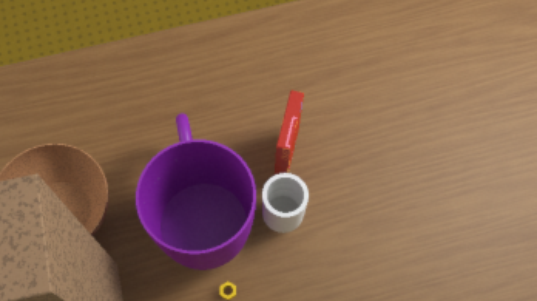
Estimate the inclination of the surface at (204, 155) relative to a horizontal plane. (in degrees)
87 deg
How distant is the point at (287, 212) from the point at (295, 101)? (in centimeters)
10.2 cm
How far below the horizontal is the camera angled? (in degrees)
68 deg
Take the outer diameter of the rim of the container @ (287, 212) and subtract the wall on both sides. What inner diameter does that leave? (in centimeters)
3.0 cm
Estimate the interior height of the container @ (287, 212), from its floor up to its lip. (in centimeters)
4.7 cm
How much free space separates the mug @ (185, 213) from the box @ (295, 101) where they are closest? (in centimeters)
2.9 cm
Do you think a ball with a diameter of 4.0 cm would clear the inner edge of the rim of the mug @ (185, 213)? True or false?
True
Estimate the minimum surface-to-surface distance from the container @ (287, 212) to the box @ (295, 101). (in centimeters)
0.9 cm
